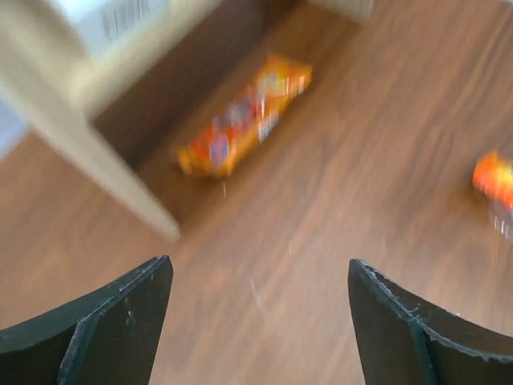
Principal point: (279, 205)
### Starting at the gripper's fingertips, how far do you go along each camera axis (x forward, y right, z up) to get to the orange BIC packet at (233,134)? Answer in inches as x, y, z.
(10.3, -1.7, 4.0)

